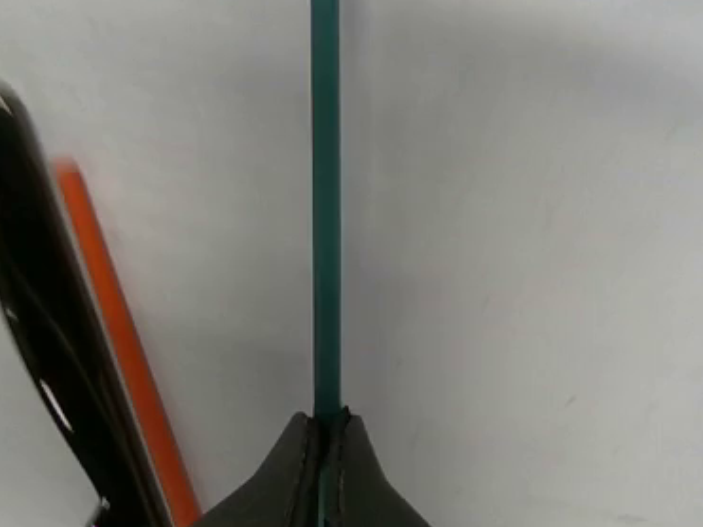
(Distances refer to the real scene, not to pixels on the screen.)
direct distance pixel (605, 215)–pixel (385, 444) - 6.9cm
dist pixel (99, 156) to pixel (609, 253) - 10.1cm
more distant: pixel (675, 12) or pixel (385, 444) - pixel (385, 444)
